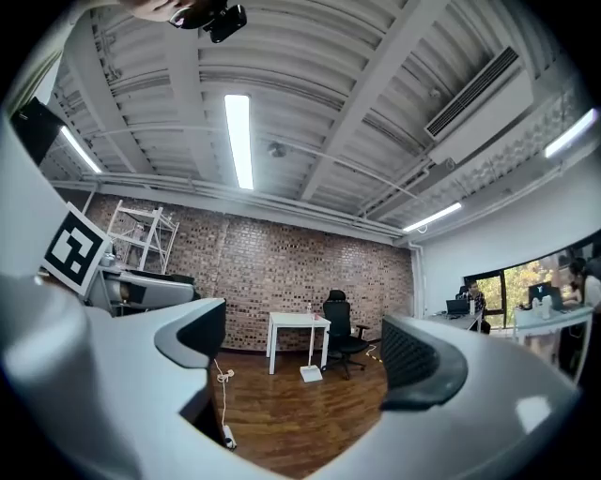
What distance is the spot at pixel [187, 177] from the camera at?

Depth: 219 centimetres.

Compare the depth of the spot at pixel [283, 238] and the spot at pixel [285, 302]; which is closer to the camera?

The spot at pixel [285, 302], it seems.

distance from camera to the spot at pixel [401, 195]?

Roughly 213 centimetres.

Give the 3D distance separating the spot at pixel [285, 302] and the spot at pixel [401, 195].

Just about 270 centimetres.

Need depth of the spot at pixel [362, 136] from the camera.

Its depth is about 141 centimetres.

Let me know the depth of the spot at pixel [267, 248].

The spot at pixel [267, 248] sits about 237 centimetres away.

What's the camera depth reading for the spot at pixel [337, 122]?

Looks like 119 centimetres.

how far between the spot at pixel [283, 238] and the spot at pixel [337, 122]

Around 193 centimetres, point to point.

